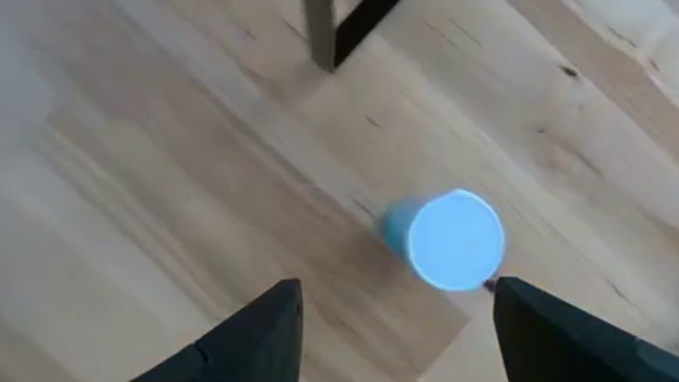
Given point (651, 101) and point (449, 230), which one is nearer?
point (449, 230)

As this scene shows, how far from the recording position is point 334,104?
7.60 inches

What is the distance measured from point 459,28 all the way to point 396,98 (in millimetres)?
37

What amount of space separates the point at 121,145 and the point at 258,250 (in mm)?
63

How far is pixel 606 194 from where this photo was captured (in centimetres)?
19.8

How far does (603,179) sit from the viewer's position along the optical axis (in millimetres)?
198

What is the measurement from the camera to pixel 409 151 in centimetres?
19.4

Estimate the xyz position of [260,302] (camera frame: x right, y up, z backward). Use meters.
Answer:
(-0.014, -0.020, -0.092)

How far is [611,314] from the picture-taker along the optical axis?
7.76 inches

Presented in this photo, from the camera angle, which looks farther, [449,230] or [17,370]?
[17,370]

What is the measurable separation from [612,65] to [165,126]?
0.177m

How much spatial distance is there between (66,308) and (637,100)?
236mm

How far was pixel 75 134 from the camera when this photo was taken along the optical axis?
188 mm

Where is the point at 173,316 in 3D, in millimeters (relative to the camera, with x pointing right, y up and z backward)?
(-62, -47, -189)

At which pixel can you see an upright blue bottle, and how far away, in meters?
[445,238], 0.129 meters

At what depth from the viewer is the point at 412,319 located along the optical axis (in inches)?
7.61

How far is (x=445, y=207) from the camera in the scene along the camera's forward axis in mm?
130

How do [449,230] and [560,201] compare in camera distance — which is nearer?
[449,230]
